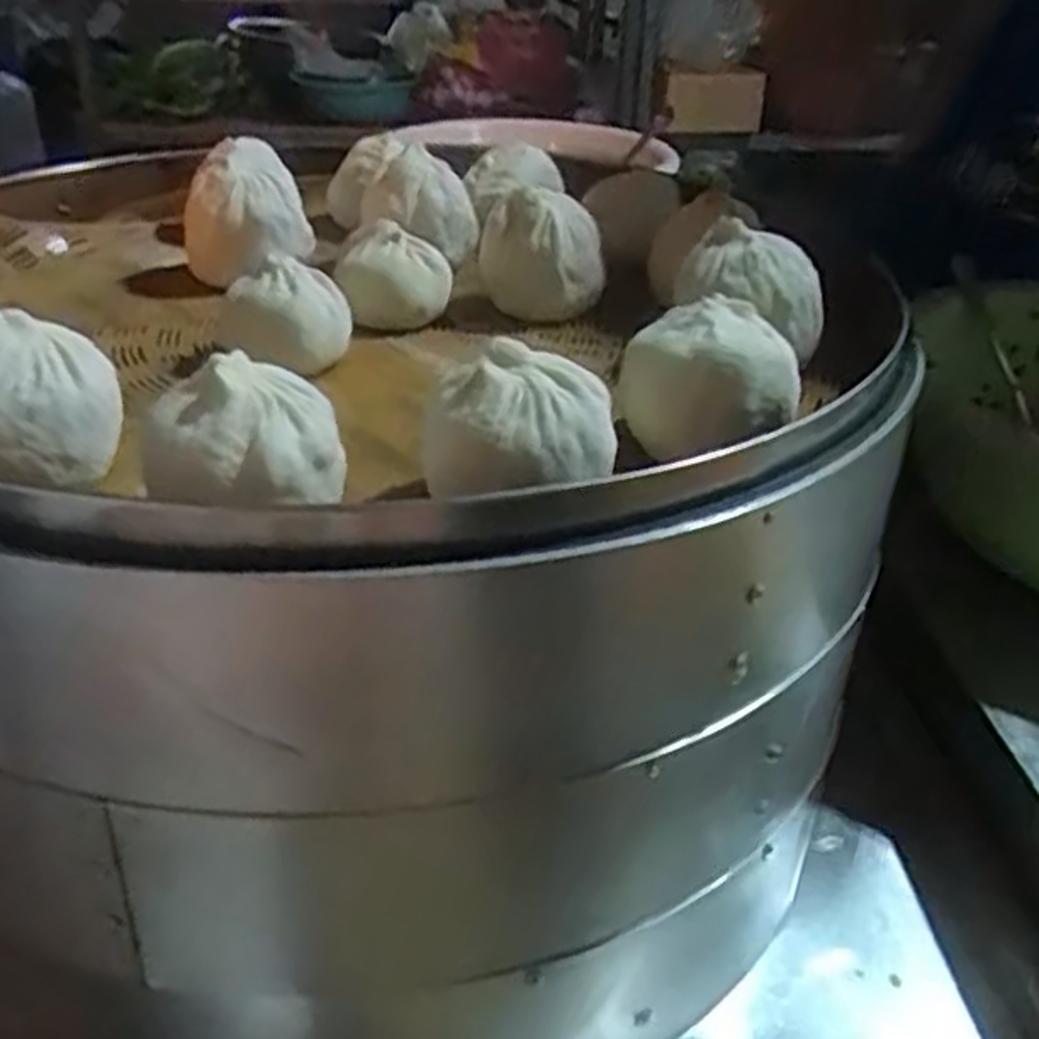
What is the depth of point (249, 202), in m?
0.531
